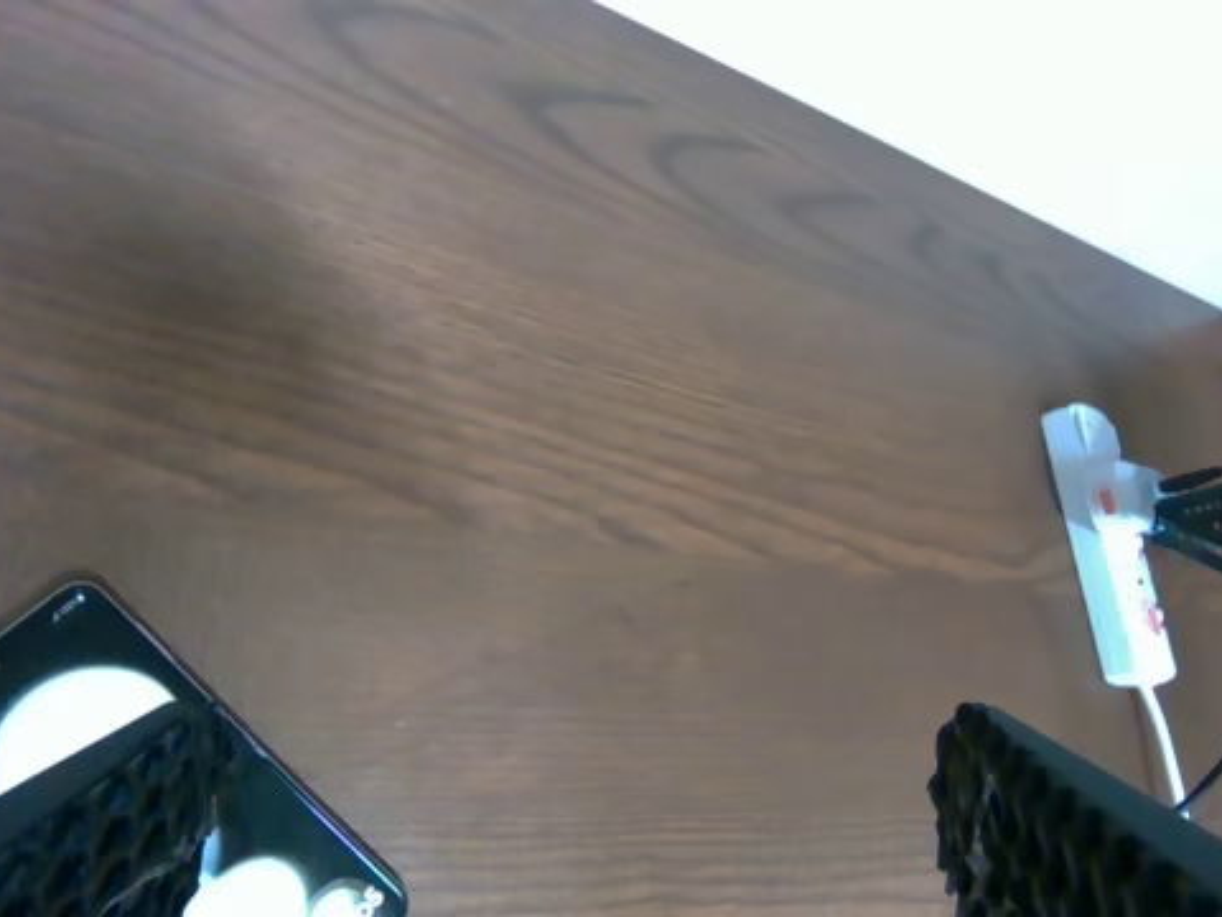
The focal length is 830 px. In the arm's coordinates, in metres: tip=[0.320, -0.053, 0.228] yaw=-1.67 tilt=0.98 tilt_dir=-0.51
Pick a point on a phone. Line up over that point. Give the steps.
Phone: pixel (77, 645)
Spot straight below the gripper: (224, 792)
Offset right in the picture ≈ -0.055 m
Offset up in the picture ≈ 0.043 m
Picture right, in the arm's axes = (cos(yaw), sin(yaw)) = (cos(-1.67), sin(-1.67)) = (-0.099, -0.995)
Picture up, in the arm's axes = (-sin(yaw), cos(yaw)) = (0.995, -0.099)
Move = offset right · picture right + offset up · picture up = -0.055 · (-0.099, -0.995) + 0.043 · (0.995, -0.099) = (0.048, 0.050) m
Target = tip + move = (0.320, -0.053) + (0.048, 0.050) = (0.368, -0.003) m
Distance to move = √(0.048² + 0.050²) = 0.069 m
Lined up before the move (within 0.02 m)? 0.069 ≥ 0.02, so no
